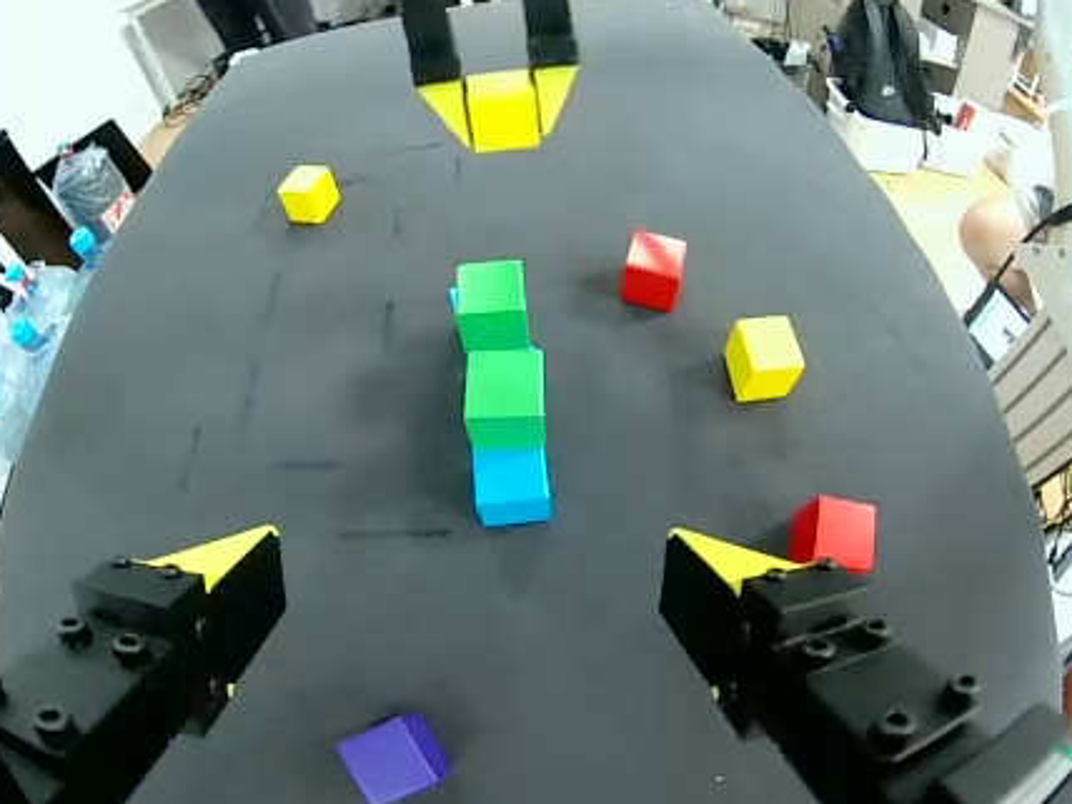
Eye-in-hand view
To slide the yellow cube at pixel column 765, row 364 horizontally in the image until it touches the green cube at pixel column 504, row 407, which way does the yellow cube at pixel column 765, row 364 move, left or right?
left
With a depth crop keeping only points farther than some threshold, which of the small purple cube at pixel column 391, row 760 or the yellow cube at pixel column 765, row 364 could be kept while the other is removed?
the yellow cube
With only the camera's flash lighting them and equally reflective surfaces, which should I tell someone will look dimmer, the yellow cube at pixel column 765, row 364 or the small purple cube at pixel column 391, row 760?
the yellow cube
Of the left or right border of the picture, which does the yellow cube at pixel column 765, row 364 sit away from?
left
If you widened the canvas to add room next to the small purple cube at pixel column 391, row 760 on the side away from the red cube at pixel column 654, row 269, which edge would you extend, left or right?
left
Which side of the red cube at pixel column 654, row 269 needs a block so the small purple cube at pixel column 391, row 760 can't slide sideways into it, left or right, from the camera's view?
left
